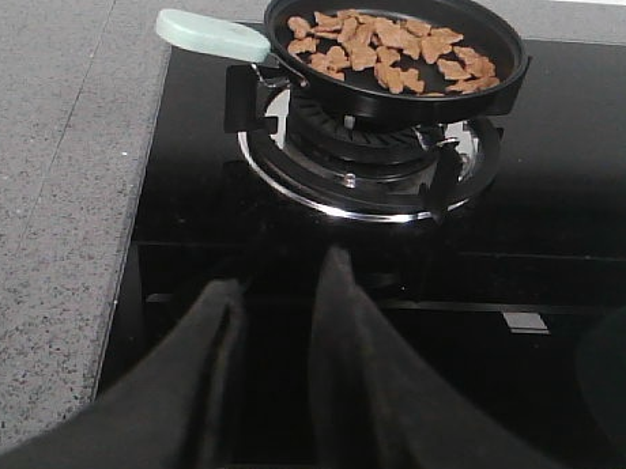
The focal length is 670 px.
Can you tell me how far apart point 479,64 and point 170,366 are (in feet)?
1.30

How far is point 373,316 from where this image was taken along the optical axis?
100 mm

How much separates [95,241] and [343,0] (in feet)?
0.81

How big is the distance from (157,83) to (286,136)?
0.14 metres

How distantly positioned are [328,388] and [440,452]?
38 mm

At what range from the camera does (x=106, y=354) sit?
330 mm

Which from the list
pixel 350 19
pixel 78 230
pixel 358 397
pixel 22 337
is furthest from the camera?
pixel 350 19

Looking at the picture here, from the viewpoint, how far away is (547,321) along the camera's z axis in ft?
1.23

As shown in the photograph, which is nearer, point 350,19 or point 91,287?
point 91,287

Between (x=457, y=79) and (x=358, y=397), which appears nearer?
(x=358, y=397)

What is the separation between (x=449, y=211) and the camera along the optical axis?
0.43 meters

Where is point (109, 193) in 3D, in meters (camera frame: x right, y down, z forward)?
(-0.127, -0.025, 0.413)

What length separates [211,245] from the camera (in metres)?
0.39

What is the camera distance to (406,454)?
7.0 cm

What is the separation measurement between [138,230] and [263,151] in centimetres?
9.6

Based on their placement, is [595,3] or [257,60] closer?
[257,60]

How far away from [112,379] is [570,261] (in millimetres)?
271

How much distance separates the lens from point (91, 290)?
35.8cm

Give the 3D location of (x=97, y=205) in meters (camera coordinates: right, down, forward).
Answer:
(-0.132, -0.017, 0.404)

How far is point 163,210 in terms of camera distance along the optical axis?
407 millimetres

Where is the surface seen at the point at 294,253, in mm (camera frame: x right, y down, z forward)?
(-11, 11, 392)

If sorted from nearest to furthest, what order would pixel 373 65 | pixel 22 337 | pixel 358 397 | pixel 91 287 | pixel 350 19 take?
pixel 358 397, pixel 22 337, pixel 91 287, pixel 373 65, pixel 350 19

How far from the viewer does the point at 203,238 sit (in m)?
0.39
